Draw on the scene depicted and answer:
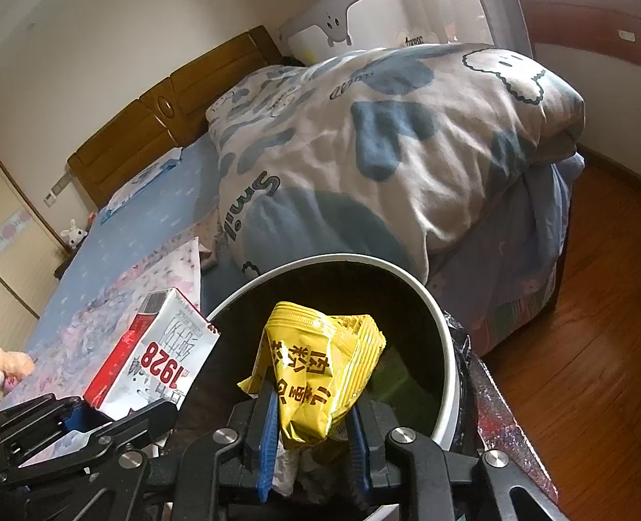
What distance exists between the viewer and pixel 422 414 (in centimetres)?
17.9

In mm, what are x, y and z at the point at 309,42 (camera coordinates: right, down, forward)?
(-50, -1224, 1449)

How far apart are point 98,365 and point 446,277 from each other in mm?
487

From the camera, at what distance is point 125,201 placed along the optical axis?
1701mm

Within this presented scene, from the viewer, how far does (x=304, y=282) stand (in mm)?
242

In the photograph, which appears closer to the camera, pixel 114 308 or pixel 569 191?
pixel 114 308

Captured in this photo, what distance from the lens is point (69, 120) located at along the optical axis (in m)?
1.670

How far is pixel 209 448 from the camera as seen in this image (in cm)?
6.6

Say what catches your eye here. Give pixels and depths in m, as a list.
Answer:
- crumpled yellow snack wrapper (317,373): 0.100 m

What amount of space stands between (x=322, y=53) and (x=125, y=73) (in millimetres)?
1472

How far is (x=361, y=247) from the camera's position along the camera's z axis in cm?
32.0

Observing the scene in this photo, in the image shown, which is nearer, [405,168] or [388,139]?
[405,168]

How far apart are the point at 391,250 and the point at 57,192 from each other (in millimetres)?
2795

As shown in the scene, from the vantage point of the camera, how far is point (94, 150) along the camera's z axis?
1.833 m

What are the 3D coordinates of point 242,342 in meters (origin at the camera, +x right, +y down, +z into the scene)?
(-0.065, 0.068, 0.252)

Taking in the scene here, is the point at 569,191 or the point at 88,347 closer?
the point at 88,347

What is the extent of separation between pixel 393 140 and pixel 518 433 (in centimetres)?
46.5

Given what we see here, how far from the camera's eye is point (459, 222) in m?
0.317
